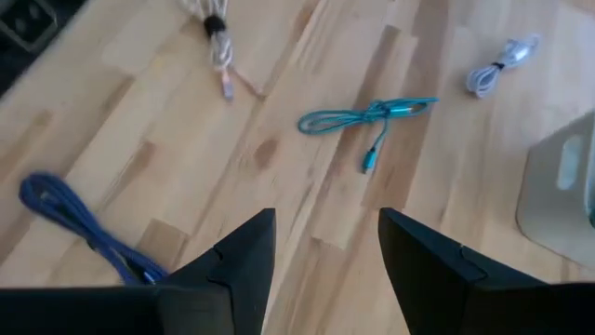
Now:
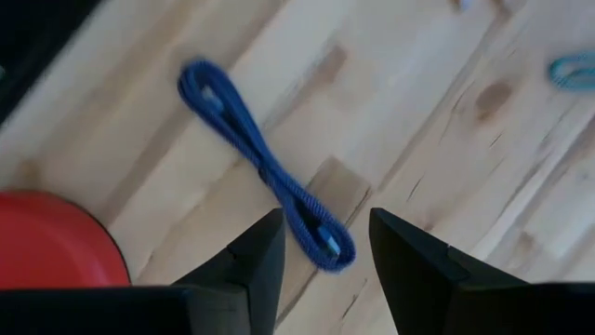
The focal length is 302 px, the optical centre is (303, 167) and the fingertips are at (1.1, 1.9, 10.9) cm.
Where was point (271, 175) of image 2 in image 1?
[99, 244]
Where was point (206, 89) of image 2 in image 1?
[44, 193]
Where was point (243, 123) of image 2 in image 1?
[75, 212]
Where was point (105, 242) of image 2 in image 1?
out of view
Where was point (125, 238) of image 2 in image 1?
out of view
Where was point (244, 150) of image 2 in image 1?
[79, 231]
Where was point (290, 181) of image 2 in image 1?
[117, 245]
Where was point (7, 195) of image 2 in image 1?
out of view
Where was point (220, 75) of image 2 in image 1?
[54, 181]
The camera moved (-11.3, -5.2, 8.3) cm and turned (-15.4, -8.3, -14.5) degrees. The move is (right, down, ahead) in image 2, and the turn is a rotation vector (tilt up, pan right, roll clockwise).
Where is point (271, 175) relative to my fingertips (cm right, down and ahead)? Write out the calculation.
Same point in image 1: (99, 244)
Lens distortion: small
Corrected for the turn = (99, 244) rotated by (15.4, 8.3, 14.5) degrees = (157, 116)
Shift in x = 157 - 271 = -114 px
Pixels from centre = 157 - 303 = -146 px
Depth = (focal length × move right - pixels from centre × move ahead) / shift = (302 × (-11.3) - (-146) × 8.3) / (-114) = (-3412.6 - (-1211.8)) / (-114) = -2200.8 / (-114) = 19.3 cm
Right of the camera = (x - centre x) × depth / focal length = (271 - 303) × 19.3 / 302 = -2.0 cm
Down from the camera = (y - centre y) × depth / focal length = (175 - 167) × 19.3 / 302 = 0.5 cm
From the fingertips = (right, down, depth) - fingertips = (-2.0, 0.5, 19.3) - (1.1, 1.9, 10.9) = (-3.1, -1.4, 8.4) cm
Between the fingers? no
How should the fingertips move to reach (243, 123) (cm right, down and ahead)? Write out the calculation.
Same point in image 1: (75, 212)
Lens distortion: small
Corrected for the turn = (75, 212) rotated by (15.4, 8.3, 14.5) degrees = (140, 81)
Shift in x = 140 - 243 = -103 px
Pixels from centre = 140 - 303 = -163 px
Depth = (focal length × move right - pixels from centre × move ahead) / shift = (302 × (-11.3) - (-163) × 8.3) / (-103) = (-3412.6 - (-1352.9)) / (-103) = -2059.7 / (-103) = 20.0 cm
Right of the camera = (x - centre x) × depth / focal length = (243 - 303) × 20.0 / 302 = -4.0 cm
Down from the camera = (y - centre y) × depth / focal length = (123 - 167) × 20.0 / 302 = -2.9 cm
From the fingertips = (right, down, depth) - fingertips = (-4.0, -2.9, 20.0) - (1.1, 1.9, 10.9) = (-5.1, -4.8, 9.1) cm
Between the fingers? no
